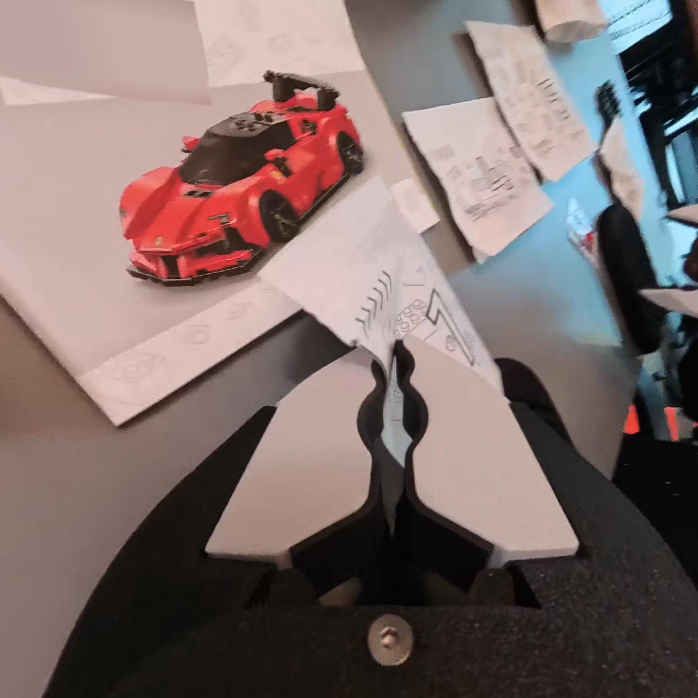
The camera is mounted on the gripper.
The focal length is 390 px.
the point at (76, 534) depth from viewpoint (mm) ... 114
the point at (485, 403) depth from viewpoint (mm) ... 92
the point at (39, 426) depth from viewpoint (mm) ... 115
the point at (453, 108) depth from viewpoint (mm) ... 273
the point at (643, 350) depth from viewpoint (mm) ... 443
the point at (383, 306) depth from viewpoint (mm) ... 134
